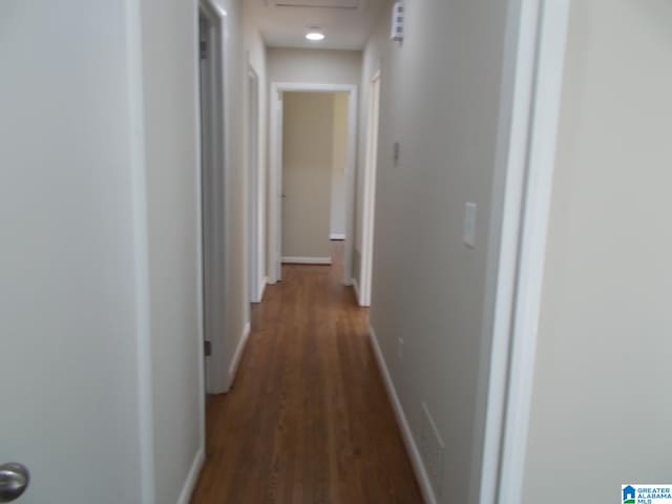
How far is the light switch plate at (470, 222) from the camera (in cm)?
155.9
